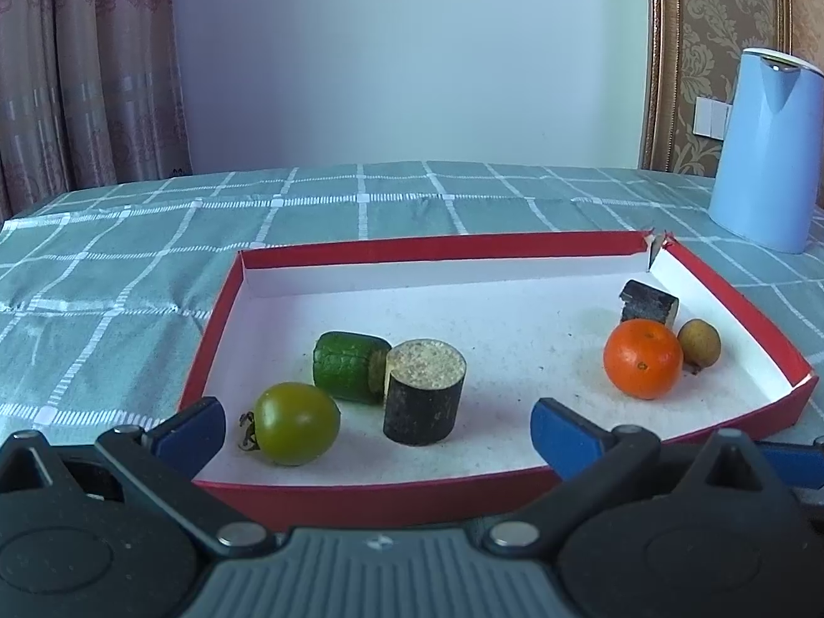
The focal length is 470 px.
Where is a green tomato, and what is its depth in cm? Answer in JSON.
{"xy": [297, 422], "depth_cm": 17.3}
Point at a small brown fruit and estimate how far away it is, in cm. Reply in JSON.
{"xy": [699, 341], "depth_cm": 22.0}
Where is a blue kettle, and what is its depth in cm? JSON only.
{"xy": [766, 149], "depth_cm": 37.4}
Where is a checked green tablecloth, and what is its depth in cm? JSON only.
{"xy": [81, 280], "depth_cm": 33.4}
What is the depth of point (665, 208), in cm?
49.1
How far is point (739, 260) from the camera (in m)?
0.365
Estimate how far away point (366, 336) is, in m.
0.217
